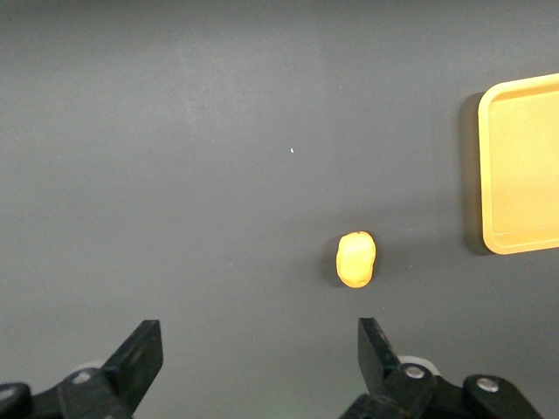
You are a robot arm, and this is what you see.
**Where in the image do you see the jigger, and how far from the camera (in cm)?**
not in view

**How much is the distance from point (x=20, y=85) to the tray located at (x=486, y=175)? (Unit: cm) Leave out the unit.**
73.7

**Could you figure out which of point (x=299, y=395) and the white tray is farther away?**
not in the image

